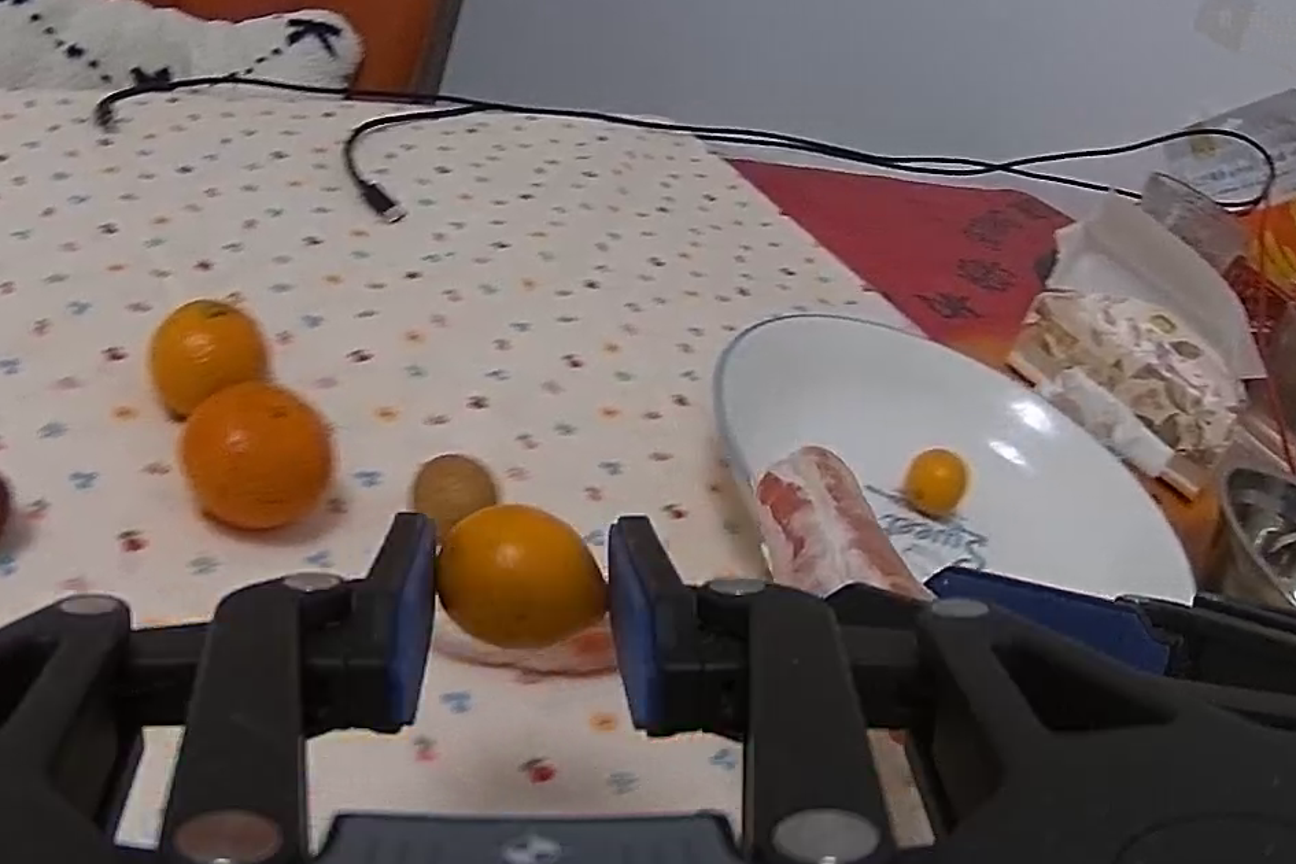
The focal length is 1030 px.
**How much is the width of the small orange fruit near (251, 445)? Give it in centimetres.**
4.2 centimetres.

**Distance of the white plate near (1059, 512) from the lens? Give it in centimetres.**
38.7 centimetres.

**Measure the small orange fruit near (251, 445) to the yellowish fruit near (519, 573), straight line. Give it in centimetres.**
14.1 centimetres.

